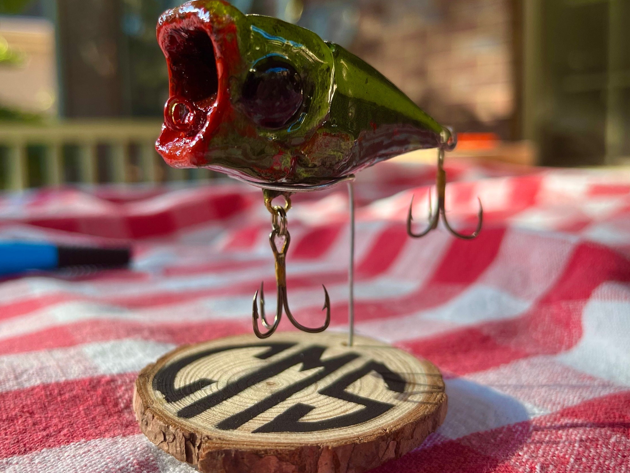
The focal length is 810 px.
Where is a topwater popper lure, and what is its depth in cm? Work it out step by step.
Location: (282, 115)
Opposite edges: (156, 35), (473, 235)
Size in pixels = sqrt((473 - 156)^2 + (235 - 35)^2) = 375 px
Real size: about 7.8 cm
Distance = focal length * real size / size in pixels = 810 * 7.8 / 375 = 16.8 cm
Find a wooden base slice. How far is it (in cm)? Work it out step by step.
Location: (289, 406)
Opposite edges: (133, 406), (445, 403)
Size in pixels = sqrt((445 - 133)^2 + (406 - 403)^2) = 312 px
Real size: about 6.7 cm
Distance = focal length * real size / size in pixels = 810 * 6.7 / 312 = 17.4 cm
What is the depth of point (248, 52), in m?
0.158
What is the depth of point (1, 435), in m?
0.176
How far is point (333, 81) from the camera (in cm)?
17.2
